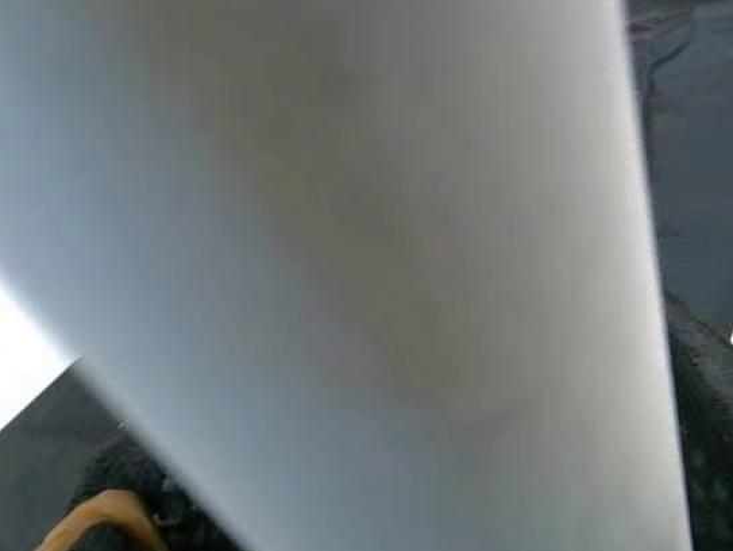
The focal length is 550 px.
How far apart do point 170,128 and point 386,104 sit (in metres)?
0.016

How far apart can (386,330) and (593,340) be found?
0.021 metres

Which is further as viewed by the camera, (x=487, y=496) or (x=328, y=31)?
(x=487, y=496)

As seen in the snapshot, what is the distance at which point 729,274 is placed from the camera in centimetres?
27.4

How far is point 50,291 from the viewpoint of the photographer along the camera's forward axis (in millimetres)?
52

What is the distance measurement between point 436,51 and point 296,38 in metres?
0.010

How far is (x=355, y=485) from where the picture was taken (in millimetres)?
58

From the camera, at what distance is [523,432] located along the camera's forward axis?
5.5 cm

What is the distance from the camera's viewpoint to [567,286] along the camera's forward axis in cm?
5.1

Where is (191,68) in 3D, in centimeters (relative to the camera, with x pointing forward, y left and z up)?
(3.8, 1.2, 1.4)

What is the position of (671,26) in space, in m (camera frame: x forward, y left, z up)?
(0.631, -0.360, 0.294)

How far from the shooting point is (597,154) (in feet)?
0.159

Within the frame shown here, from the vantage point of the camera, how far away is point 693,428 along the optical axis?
0.062 m

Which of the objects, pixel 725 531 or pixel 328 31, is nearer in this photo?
pixel 328 31

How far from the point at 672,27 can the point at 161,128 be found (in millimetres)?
748

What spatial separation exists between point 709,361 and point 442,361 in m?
0.036

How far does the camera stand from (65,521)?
0.061 m

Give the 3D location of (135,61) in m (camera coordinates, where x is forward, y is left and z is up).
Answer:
(0.038, 0.016, 0.015)

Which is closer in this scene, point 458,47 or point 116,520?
point 458,47

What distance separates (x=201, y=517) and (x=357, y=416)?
26mm

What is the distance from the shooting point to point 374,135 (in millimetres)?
42
